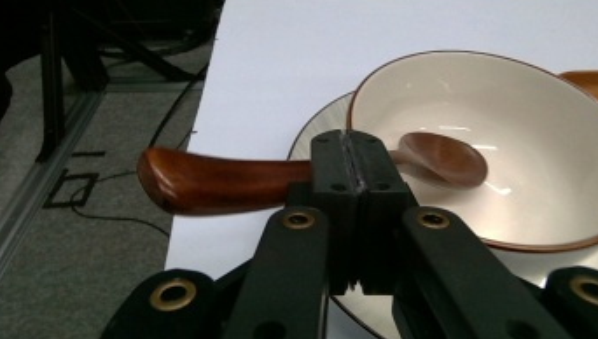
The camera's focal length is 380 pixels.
depth from camera for the surface at (95, 62)
Tell me briefly.
1331 millimetres from the camera.

For this image, is the surface at (322, 23) less than 200 millimetres away from the camera? Return a boolean.
false

What's the depth of the bowl at (507, 128) in this frame? Tell me briefly.
That's 189 millimetres.

Which sits further from the lens, the surface at (151, 34) or the surface at (301, 219)? Tell me briefly.
The surface at (151, 34) is the farther one.

The surface at (118, 116) and the surface at (408, 255): which one is nearer to the camera? Tell me briefly.
That's the surface at (408, 255).

dist the surface at (301, 219) to the bowl at (507, 128)? Tell me briefly.
About 158 millimetres, straight-line.

How far does the surface at (159, 116) lie from the point of view of this shot? Tell me briefly.
The surface at (159, 116) sits about 1283 millimetres away.

Between the surface at (159, 116) and the surface at (408, 255), what's the distance? Tell me briefly.
1316 millimetres

